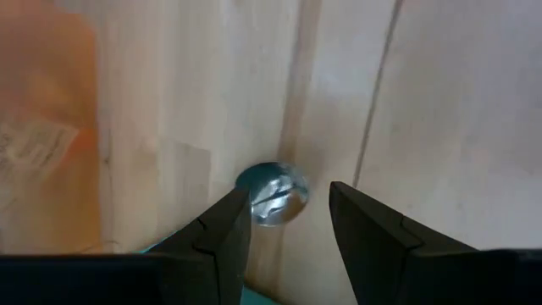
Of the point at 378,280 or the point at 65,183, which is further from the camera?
the point at 65,183

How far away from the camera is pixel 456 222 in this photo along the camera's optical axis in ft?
0.465

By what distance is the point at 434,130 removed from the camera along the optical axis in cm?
13.5

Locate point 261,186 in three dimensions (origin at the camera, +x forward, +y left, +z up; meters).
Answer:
(0.160, 0.005, -0.021)

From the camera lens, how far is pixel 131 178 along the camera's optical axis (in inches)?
8.57

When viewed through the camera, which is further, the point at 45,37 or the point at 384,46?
the point at 45,37

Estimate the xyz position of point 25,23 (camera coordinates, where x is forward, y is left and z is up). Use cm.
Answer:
(14.6, 13.0, 6.8)

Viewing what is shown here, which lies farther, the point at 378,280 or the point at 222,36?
the point at 222,36

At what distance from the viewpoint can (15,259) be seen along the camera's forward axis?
1.41 inches

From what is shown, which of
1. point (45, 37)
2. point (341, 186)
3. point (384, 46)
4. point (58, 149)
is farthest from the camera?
point (58, 149)

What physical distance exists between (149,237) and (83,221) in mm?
52

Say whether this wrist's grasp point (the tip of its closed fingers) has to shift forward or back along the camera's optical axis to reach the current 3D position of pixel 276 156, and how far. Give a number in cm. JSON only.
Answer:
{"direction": "forward", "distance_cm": 6.0}

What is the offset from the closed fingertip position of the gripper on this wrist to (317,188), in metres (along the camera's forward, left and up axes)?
(0.056, -0.018, -0.004)

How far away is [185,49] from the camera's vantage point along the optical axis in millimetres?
172

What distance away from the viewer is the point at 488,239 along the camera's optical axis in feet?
0.455

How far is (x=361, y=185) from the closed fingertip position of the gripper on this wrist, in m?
0.061

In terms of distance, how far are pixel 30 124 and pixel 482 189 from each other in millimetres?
249

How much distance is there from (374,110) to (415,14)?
0.153 feet

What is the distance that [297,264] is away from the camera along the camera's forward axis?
183 millimetres

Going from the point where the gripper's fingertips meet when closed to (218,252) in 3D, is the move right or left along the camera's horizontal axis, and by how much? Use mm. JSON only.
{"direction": "left", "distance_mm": 22}

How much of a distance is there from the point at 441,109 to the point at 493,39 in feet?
0.113

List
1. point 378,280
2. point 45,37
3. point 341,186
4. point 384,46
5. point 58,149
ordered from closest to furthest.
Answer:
point 378,280, point 341,186, point 384,46, point 45,37, point 58,149

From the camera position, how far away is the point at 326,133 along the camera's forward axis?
154mm

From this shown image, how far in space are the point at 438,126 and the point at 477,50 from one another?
36mm

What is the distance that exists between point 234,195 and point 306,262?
110 mm

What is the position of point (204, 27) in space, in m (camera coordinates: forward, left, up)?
(0.164, 0.039, 0.073)

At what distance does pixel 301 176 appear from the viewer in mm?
164
